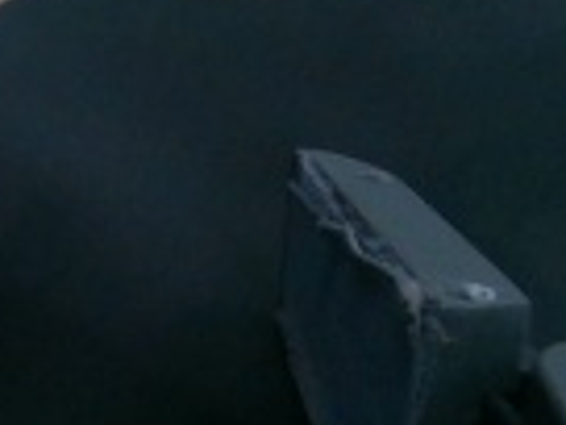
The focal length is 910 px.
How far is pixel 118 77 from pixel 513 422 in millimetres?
100

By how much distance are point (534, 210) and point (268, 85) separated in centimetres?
4.5

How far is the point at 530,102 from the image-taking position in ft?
0.51

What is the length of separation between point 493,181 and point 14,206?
0.07 m

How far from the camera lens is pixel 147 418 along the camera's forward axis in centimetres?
11.1

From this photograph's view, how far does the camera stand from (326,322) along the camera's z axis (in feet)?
0.31

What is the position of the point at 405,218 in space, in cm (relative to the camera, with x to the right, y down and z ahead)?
(1.1, 0.0, 9.0)

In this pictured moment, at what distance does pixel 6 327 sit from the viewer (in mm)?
119

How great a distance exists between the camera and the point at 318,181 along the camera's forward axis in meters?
0.10

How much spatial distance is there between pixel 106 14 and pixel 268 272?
6.2 cm

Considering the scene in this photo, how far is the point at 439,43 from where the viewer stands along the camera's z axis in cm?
16.3

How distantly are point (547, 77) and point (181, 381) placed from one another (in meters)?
0.08

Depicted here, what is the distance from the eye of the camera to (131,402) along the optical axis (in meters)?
0.11

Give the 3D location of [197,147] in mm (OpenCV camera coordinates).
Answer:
(-14, -10, 145)

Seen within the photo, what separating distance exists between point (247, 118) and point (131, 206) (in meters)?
0.03

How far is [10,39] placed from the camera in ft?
0.52

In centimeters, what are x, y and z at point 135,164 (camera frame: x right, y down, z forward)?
(-2.3, -0.7, 14.1)

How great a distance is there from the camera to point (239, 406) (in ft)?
0.37
